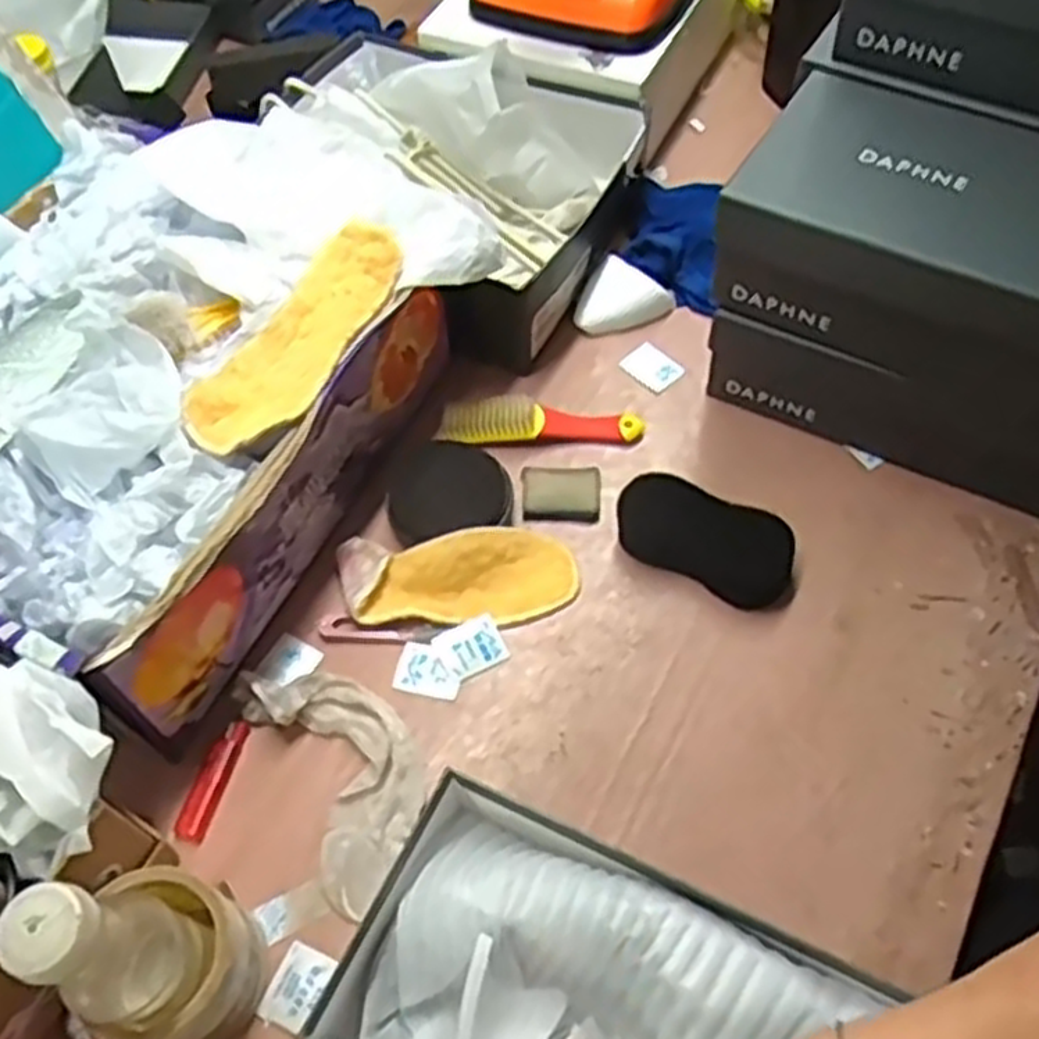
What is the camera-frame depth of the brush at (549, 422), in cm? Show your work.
Edges: (441, 420), (642, 420)
Real size across the line of sight ≈ 15.8 cm
Size in the image = 642 - 441 = 201 px
Focal length ≈ 1000 px
Distance = focal length * real size / size in the image = 1000 * 15.8 / 201 = 78.6 cm
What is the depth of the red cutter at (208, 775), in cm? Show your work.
Edges: (239, 720), (183, 842)
Real size across the line of sight ≈ 8.8 cm
Size in the image = sqrt((239 - 183)^2 + (842 - 720)^2) = 134 px
Distance = focal length * real size / size in the image = 1000 * 8.8 / 134 = 65.7 cm
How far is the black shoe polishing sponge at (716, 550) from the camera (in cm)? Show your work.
Edges: (616, 506), (792, 576)
Real size across the line of sight ≈ 13.7 cm
Size in the image = sqrt((792 - 616)^2 + (576 - 506)^2) = 189 px
Distance = focal length * real size / size in the image = 1000 * 13.7 / 189 = 72.5 cm
